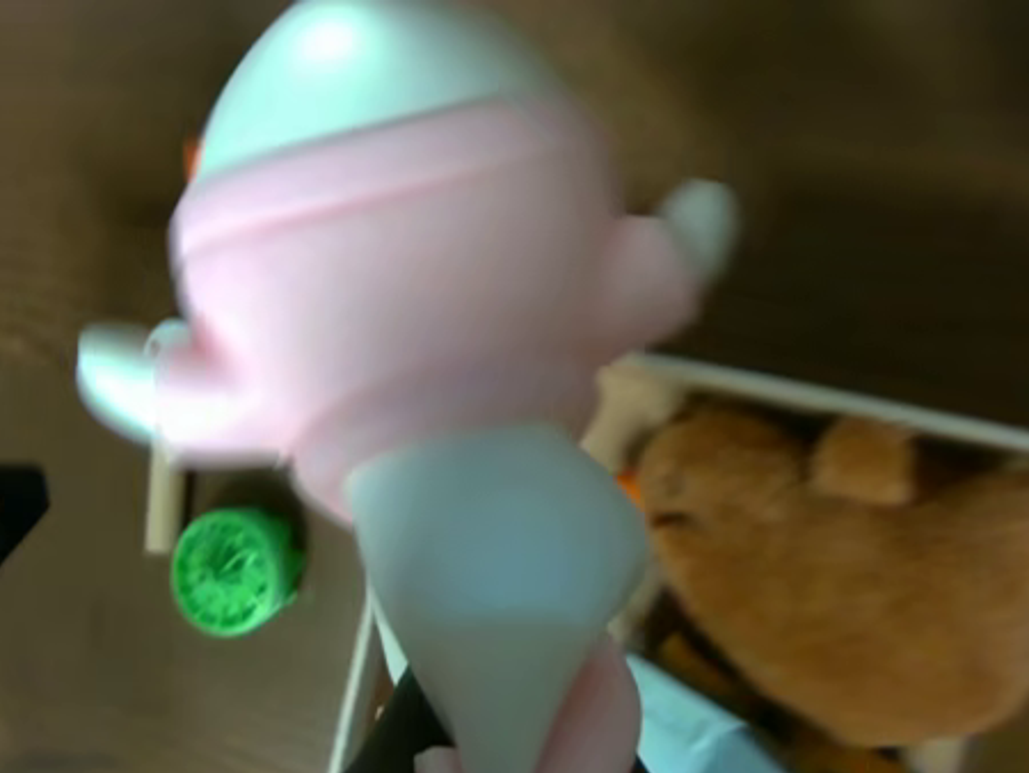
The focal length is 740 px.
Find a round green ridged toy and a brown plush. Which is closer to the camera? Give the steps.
Round green ridged toy: pixel (236, 556), depth ≈ 30.4 cm
Brown plush: pixel (867, 586), depth ≈ 18.9 cm
Comparison: 18.9 < 30.4
Closer to the camera: brown plush
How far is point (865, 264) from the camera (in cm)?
26.5
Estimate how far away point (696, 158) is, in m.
0.281
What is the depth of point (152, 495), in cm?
32.5
